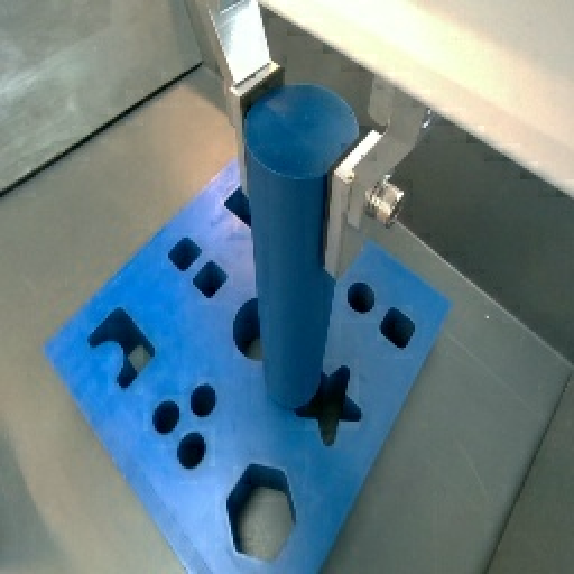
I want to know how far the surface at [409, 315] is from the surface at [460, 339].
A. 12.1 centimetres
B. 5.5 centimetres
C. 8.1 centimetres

C

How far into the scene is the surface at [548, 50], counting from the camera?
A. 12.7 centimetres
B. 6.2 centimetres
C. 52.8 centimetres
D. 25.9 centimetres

B

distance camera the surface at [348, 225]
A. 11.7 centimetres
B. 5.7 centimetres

A

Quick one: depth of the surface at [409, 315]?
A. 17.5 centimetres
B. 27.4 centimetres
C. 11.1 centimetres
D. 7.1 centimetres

B

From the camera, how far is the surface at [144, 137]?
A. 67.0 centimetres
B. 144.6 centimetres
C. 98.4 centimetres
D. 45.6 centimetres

D

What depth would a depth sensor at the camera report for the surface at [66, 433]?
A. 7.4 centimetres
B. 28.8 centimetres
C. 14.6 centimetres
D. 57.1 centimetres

B

